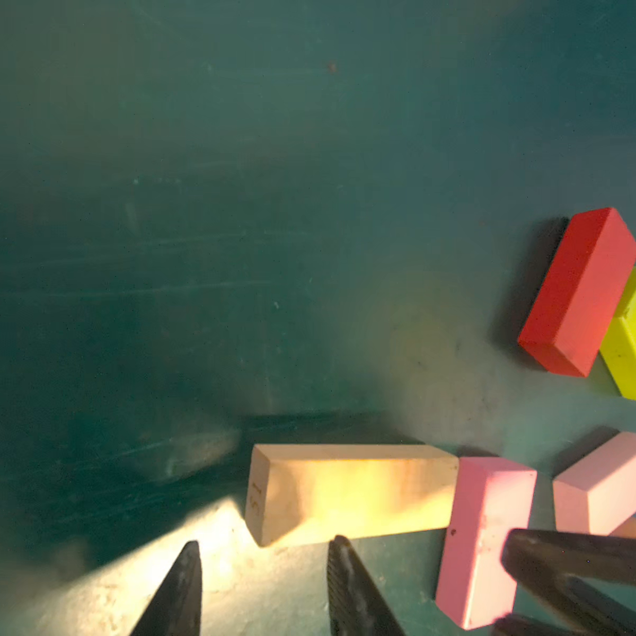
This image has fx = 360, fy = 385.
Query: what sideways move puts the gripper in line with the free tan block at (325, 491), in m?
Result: 0.019 metres right
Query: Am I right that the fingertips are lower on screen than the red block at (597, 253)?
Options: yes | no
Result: yes
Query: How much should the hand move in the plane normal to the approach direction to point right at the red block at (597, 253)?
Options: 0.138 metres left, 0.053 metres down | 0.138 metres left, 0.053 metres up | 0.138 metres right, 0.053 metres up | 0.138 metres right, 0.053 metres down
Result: 0.138 metres right, 0.053 metres up
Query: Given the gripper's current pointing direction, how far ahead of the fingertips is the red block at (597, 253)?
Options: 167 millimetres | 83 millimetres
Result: 83 millimetres
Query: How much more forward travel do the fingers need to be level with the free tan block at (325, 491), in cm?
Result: 1.5 centimetres
